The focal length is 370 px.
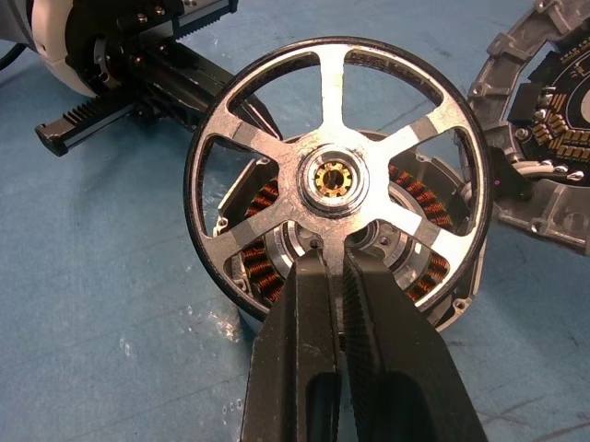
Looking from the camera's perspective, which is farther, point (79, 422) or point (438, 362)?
point (79, 422)

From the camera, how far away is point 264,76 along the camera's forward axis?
9.9 cm

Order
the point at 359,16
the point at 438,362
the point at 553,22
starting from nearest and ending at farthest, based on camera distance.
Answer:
the point at 438,362 → the point at 553,22 → the point at 359,16

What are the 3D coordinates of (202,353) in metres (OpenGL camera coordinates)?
(-0.033, -0.049, -0.136)

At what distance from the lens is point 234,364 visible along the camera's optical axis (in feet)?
0.438

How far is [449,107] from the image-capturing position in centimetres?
9.8

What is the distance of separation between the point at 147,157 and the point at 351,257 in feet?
0.480

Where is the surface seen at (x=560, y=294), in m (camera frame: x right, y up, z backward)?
(0.107, -0.029, -0.143)

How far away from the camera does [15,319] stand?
14.6 centimetres

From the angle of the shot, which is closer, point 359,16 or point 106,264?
point 106,264

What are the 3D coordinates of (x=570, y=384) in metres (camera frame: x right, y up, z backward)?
(0.097, -0.057, -0.126)

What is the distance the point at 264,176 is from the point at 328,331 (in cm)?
8.5

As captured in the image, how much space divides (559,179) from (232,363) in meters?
0.125

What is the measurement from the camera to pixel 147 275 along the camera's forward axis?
0.155 meters

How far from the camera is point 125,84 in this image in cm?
17.3

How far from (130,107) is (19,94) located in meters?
0.112

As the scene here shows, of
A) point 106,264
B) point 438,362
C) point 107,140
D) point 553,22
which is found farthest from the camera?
point 107,140

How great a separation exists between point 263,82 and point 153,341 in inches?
4.07

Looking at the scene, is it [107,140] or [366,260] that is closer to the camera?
[366,260]

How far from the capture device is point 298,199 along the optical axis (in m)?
0.097

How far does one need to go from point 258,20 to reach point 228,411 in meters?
0.264

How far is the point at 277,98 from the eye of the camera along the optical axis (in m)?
0.218

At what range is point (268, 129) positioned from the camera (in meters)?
0.154
